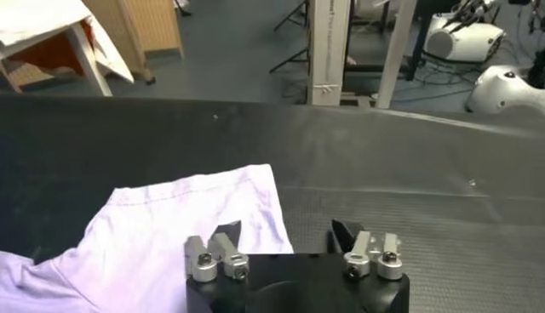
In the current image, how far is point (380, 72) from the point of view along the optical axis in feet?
7.009

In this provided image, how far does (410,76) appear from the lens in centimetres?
200.1

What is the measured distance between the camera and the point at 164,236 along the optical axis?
0.749 feet

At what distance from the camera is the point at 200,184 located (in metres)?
0.268

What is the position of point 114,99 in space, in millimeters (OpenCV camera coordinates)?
(-225, -87, 391)

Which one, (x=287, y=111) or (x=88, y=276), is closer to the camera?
(x=88, y=276)

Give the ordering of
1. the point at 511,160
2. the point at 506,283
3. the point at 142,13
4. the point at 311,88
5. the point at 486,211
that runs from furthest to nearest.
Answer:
the point at 142,13 > the point at 311,88 > the point at 511,160 > the point at 486,211 > the point at 506,283

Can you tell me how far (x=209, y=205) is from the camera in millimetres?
249

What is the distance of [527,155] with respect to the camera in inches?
11.16

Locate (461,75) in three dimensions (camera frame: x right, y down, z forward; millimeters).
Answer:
(1388, -642, 2063)

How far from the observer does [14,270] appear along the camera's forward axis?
0.684 feet

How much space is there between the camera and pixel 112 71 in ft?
3.372

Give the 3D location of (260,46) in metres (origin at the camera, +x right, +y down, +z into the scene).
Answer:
(-0.133, -1.079, 2.618)

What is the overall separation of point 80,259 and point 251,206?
0.138 m

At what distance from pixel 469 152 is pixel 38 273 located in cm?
39.7

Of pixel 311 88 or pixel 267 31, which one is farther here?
pixel 267 31

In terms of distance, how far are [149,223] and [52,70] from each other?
119.5cm

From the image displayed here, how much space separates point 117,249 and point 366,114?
0.296m

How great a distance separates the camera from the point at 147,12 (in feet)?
7.107

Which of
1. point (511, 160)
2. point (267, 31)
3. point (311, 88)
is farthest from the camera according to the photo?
point (267, 31)

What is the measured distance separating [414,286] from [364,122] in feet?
0.635

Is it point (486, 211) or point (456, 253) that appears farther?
point (486, 211)

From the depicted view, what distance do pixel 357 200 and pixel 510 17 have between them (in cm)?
382.8
